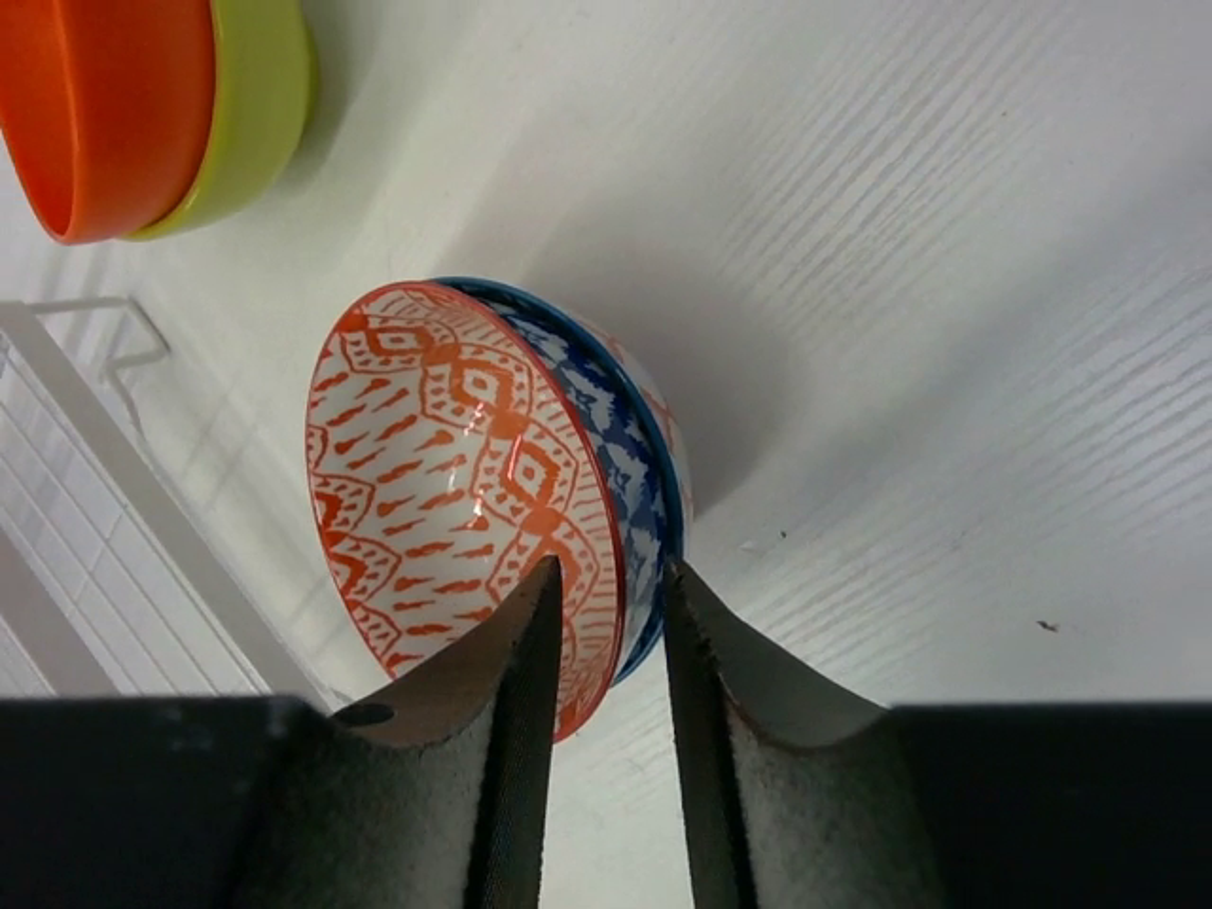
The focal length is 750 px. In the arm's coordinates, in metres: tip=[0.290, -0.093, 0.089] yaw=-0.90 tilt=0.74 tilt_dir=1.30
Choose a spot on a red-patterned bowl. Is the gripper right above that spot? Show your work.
Red-patterned bowl: at (455, 455)
Spot straight below the gripper: (629, 544)
Error right in the picture ≈ -0.083 m
Error up in the picture ≈ -0.003 m
Picture right, in the arm's axes = (cos(yaw), sin(yaw)) = (cos(-0.90), sin(-0.90)) = (0.622, -0.783)
Picture up, in the arm's axes = (-sin(yaw), cos(yaw)) = (0.783, 0.622)
Move = error right × picture right + error up × picture up = -0.083 × (0.622, -0.783) + (-0.003) × (0.783, 0.622) = (-0.054, 0.063) m
Goal = tip + move = (0.290, -0.093) + (-0.054, 0.063) = (0.236, -0.030) m
Distance to move = √((-0.054)² + 0.063²) = 0.083 m
Lined up (within 0.02 m)? 0.083 ≥ 0.02, so no
